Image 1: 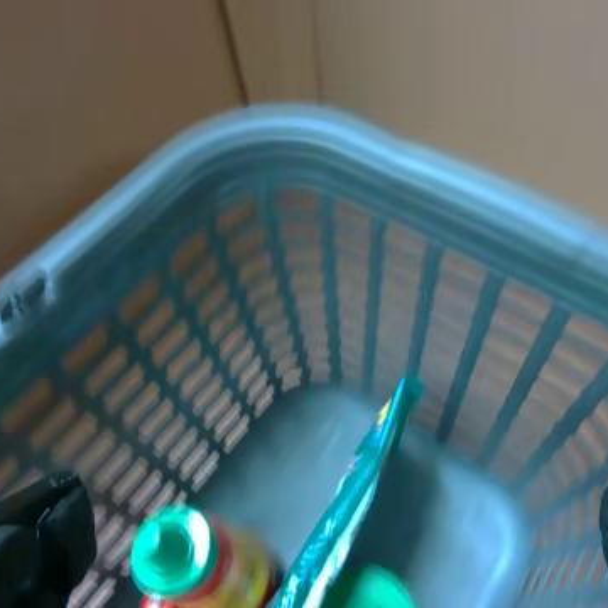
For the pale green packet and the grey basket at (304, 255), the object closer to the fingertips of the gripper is the pale green packet.
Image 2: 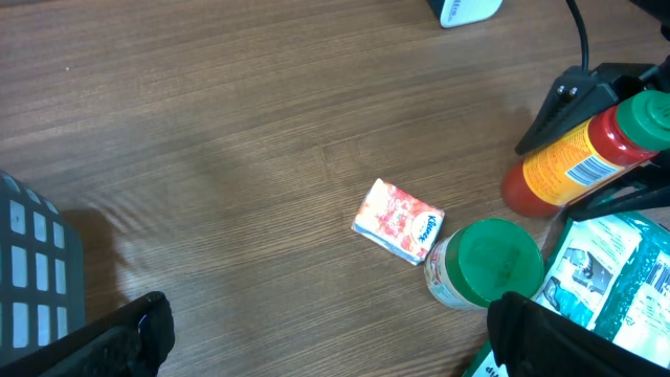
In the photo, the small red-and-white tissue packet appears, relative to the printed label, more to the left.
